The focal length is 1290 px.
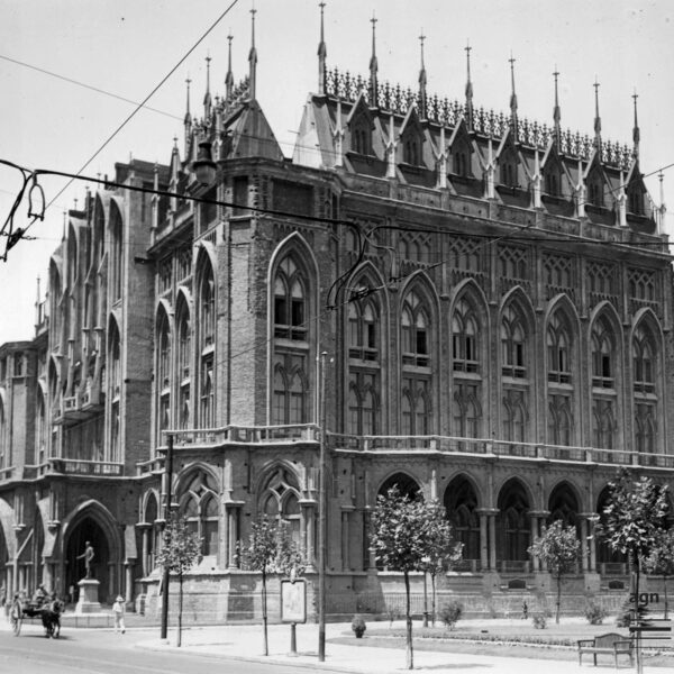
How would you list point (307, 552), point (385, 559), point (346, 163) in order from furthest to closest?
point (346, 163), point (307, 552), point (385, 559)

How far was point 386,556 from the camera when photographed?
35000mm

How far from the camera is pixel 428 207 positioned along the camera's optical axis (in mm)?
65438

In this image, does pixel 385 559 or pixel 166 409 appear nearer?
pixel 385 559

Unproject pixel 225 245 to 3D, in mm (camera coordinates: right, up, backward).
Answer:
(-5102, 4179, -58844)

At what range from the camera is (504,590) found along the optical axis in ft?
192

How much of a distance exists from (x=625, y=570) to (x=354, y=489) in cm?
1586

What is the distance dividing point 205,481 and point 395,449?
886 cm

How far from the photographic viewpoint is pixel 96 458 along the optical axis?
73.9 meters

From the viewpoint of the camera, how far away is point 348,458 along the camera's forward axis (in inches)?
2258

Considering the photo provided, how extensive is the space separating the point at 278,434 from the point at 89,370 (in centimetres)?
2284

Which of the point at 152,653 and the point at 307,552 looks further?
the point at 307,552

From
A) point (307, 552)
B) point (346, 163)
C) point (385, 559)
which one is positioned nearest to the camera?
point (385, 559)

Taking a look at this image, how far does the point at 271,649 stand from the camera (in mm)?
38188

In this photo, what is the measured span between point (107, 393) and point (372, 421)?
1740 centimetres

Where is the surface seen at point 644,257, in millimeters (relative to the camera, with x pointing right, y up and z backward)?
(17190, 4431, -72125)

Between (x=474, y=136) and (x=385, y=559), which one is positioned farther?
(x=474, y=136)

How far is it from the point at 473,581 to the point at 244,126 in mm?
23520

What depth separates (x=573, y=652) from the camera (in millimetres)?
33469

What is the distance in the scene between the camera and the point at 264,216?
192 feet

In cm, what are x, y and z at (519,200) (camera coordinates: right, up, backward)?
(1005, 751, -7094)

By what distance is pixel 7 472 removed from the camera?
7781 cm

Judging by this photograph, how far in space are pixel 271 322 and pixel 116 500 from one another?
13.8 m
